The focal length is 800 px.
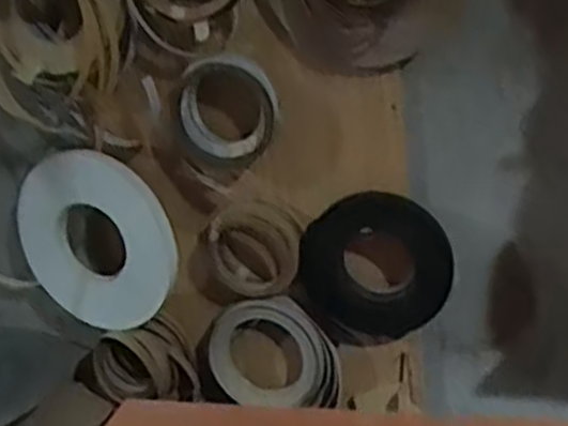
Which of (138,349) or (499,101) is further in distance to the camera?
(138,349)

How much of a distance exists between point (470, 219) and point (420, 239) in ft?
0.37

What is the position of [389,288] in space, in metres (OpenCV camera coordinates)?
(0.192, 0.137, 1.451)

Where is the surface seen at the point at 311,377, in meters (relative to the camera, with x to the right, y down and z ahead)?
(0.053, 0.314, 1.531)

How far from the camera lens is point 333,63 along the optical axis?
1381mm

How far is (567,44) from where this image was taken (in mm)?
1293

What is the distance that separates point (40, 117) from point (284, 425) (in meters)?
0.75

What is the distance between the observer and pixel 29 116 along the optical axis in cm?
154.1

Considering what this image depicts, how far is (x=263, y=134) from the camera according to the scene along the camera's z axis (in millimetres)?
1402

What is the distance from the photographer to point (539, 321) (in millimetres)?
1458

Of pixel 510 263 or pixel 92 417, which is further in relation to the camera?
pixel 92 417

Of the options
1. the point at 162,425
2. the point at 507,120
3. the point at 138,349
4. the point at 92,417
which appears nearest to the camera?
the point at 162,425

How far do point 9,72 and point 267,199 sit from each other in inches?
20.96

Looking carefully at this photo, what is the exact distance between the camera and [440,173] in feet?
4.70

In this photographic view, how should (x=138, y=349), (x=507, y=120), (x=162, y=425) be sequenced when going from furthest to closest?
1. (x=138, y=349)
2. (x=507, y=120)
3. (x=162, y=425)

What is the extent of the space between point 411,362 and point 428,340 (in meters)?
0.06

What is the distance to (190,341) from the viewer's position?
1579 mm

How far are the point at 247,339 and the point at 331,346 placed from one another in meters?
0.16

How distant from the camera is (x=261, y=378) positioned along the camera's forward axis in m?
1.53

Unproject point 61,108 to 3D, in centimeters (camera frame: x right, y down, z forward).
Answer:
(-42.3, -19.8, 152.4)

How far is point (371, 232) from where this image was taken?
4.611 feet

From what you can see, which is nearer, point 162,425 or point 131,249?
point 162,425

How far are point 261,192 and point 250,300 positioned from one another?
21.7 centimetres
